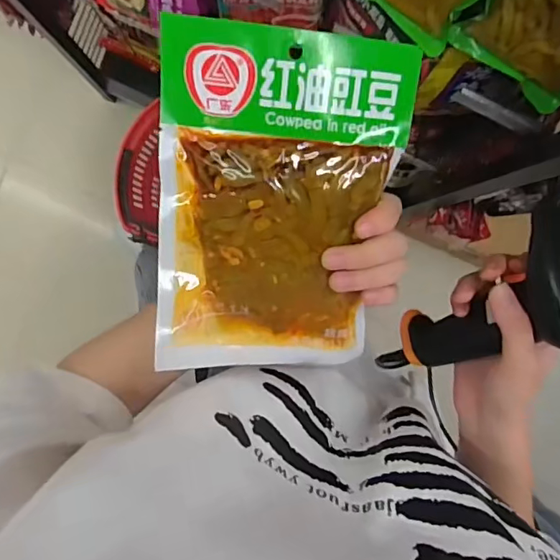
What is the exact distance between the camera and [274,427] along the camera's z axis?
1.105ft

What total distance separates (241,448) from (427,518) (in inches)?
4.52

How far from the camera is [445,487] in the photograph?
1.034 ft

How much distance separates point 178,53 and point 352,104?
0.099 meters

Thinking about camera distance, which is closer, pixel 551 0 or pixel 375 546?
pixel 375 546

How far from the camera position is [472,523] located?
292mm

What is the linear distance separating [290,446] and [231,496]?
0.076 m

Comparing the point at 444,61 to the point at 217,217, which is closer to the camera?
the point at 217,217

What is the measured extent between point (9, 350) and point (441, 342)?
5.271 feet

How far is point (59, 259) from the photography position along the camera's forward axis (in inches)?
67.13

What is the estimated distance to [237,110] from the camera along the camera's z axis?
0.290 meters

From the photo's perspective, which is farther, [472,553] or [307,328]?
[307,328]

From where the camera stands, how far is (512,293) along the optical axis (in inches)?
12.76

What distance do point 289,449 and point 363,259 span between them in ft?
0.436

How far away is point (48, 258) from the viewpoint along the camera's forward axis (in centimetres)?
169.5

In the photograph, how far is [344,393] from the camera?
416mm

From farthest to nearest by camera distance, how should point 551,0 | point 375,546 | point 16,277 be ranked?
point 16,277 → point 551,0 → point 375,546

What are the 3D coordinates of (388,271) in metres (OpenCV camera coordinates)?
(0.067, -0.005, 0.313)

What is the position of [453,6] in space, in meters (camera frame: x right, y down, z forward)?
(0.168, -0.265, 0.495)

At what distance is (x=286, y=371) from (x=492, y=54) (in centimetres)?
41.6

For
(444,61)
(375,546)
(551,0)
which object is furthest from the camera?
(444,61)

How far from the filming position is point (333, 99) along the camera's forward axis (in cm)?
29.0

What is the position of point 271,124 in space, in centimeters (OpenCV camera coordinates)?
(-0.5, -8.8, 29.3)
